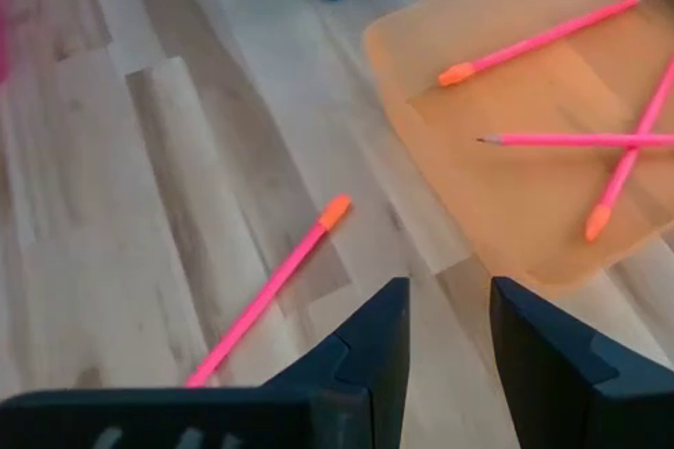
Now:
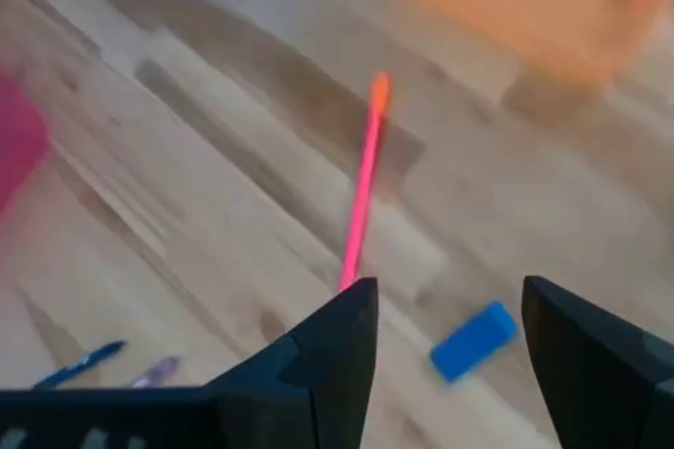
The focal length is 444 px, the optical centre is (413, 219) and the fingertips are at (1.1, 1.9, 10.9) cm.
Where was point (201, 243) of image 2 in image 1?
[75, 259]
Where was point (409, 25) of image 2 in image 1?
[390, 167]
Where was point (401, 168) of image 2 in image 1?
[318, 292]
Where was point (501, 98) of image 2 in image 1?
[439, 272]
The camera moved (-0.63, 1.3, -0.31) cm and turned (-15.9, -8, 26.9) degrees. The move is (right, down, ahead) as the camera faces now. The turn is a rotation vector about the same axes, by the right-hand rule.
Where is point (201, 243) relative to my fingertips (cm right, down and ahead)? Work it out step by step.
In image 1: (75, 259)
Lens distortion: small, but there's too little parallax to triangulate reliably
Depth ≈ 30.6 cm
Right of the camera ≈ -14.8 cm
Down from the camera ≈ 1.7 cm
From the fingertips = (right, down, depth) − fingertips = (-14.8, 1.7, 30.6) − (1.1, 1.9, 10.9) = (-15.9, -0.2, 19.7) cm
If I closed now, would that point be between the fingertips? no
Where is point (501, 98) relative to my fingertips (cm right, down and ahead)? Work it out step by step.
In image 1: (439, 272)
Lens distortion: small
With the camera's turn undone = (439, 272) rotated by (15.9, 8, -26.9) degrees = (494, 119)
Disparity in y = 119 − 98 = 21 px
Pixels from centre = 119 − 219 = -100 px
Depth = (focal length × move down − pixels from centre × move ahead) ÷ disparity = (444 × 1.3 − (-100) × (-0.31)) ÷ 21 = (577.2 − 31) ÷ 21 = 546.2 ÷ 21 = 26.0 cm
Right of the camera = (x − centre x) × depth ÷ focal length = (501 − 413) × 26.0 ÷ 444 = 5.2 cm
Down from the camera = (y − centre y) × depth ÷ focal length = (98 − 219) × 26.0 ÷ 444 = -7.1 cm
From the fingertips = (right, down, depth) − fingertips = (5.2, -7.1, 26.0) − (1.1, 1.9, 10.9) = (4.1, -9.0, 15.1) cm
If I closed now, would that point be between the fingertips? no
